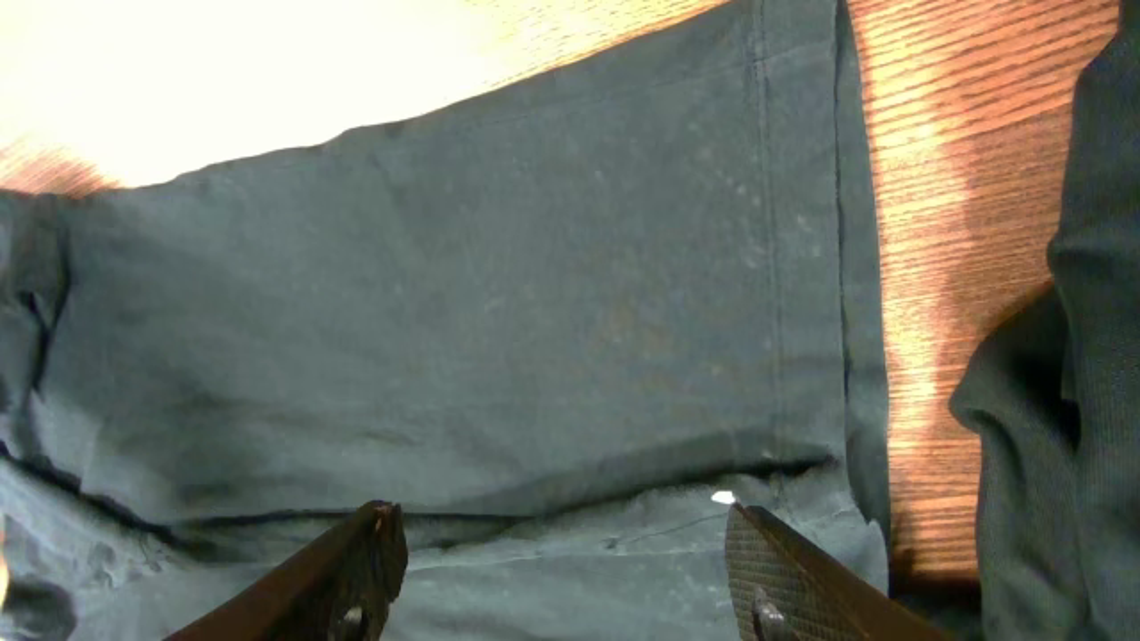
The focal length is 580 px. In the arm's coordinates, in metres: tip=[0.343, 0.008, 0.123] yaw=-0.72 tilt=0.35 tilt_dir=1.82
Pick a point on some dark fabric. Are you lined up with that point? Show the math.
Dark fabric: pixel (1046, 397)
Spot straight below the gripper: (668, 334)
Offset right in the image ≈ 0.114 m
Offset up in the image ≈ -0.006 m
Image right, in the arm's axes = (cos(yaw), sin(yaw)) = (cos(-0.72), sin(-0.72)) = (0.752, -0.659)
Image up, in the arm's axes = (-sin(yaw), cos(yaw)) = (0.659, 0.752)
Move = offset right * image right + offset up * image up = 0.114 * (0.752, -0.659) + (-0.006) * (0.659, 0.752) = (0.082, -0.080) m
Goal = tip + move = (0.343, 0.008) + (0.082, -0.080) = (0.425, -0.072) m
Length of the move = sqrt(0.082^2 + (-0.080)^2) = 0.115 m
Lined up (within 0.02 m)? 0.115 >= 0.02, so no
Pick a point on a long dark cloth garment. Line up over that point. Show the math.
Long dark cloth garment: pixel (501, 314)
Spot straight below the gripper: (668, 334)
Offset right in the image ≈ -0.069 m
Offset up in the image ≈ 0.002 m
Image right, in the arm's axes = (cos(yaw), sin(yaw)) = (cos(-0.72), sin(-0.72)) = (0.752, -0.659)
Image up, in the arm's axes = (-sin(yaw), cos(yaw)) = (0.659, 0.752)
Move = offset right * image right + offset up * image up = -0.069 * (0.752, -0.659) + 0.002 * (0.659, 0.752) = (-0.051, 0.047) m
Goal = tip + move = (0.343, 0.008) + (-0.051, 0.047) = (0.292, 0.055) m
Length of the move = sqrt((-0.051)^2 + 0.047^2) = 0.069 m
Lined up before the move (within 0.02 m)? 0.069 >= 0.02, so no
